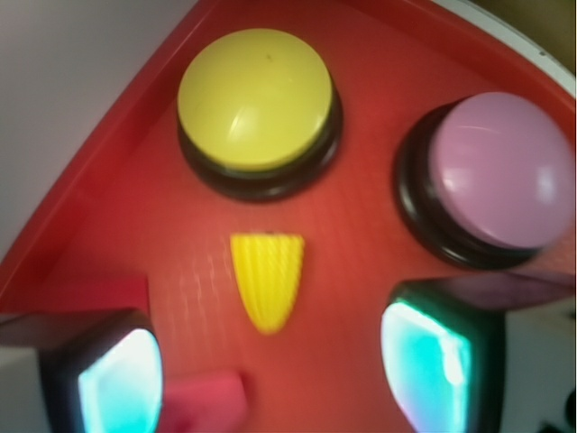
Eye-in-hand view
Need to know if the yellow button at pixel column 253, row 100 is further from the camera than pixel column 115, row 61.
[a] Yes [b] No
b
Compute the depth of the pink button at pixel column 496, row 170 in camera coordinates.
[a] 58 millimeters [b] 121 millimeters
b
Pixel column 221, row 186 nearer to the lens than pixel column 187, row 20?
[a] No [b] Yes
b
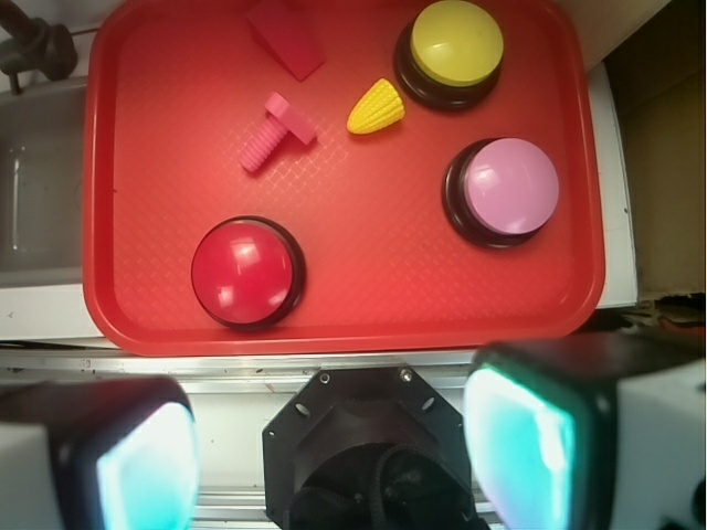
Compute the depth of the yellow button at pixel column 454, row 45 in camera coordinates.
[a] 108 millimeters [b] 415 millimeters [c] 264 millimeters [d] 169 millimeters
c
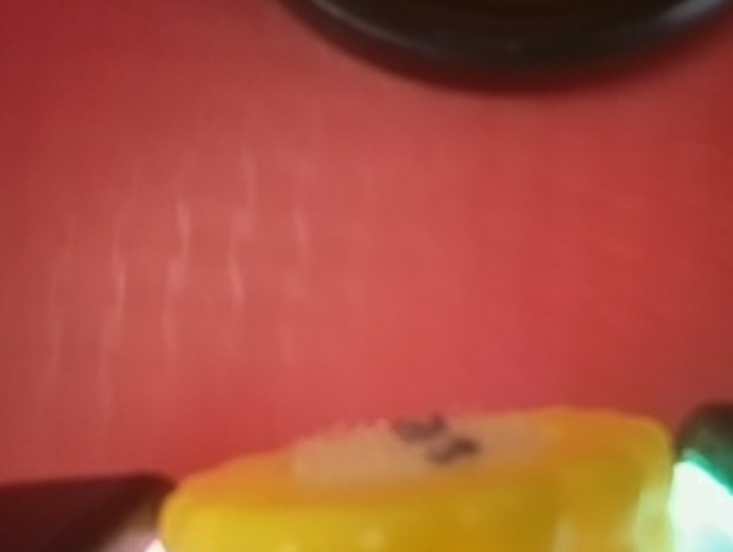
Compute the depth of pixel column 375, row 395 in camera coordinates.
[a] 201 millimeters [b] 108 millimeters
b
